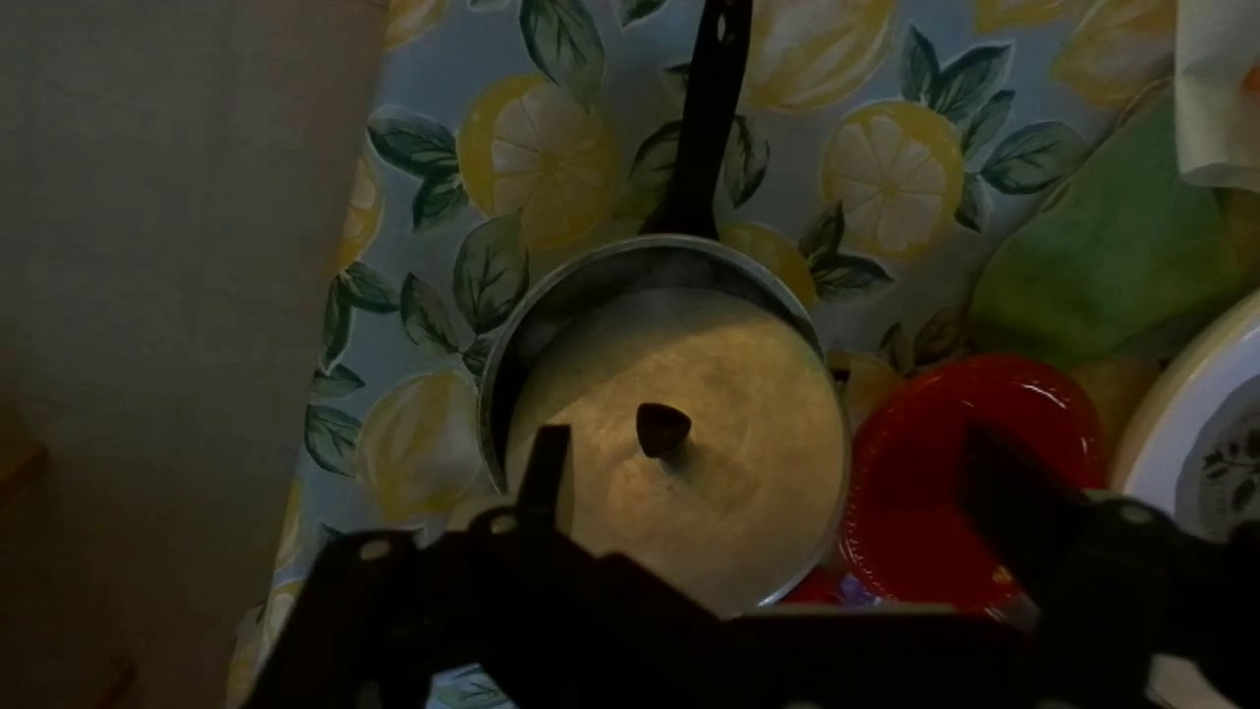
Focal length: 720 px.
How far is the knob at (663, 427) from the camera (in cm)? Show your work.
Actual size ≈ 2.0 cm
Edge pixels: (663, 405), (663, 457)
Apparent size = 457 − 405 = 52 px
Distance = focal length × actual size ÷ apparent size = 720 × 2.0 ÷ 52 = 27.7 cm
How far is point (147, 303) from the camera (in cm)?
108.1
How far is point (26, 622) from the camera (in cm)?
123.3
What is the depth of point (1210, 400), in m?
0.419
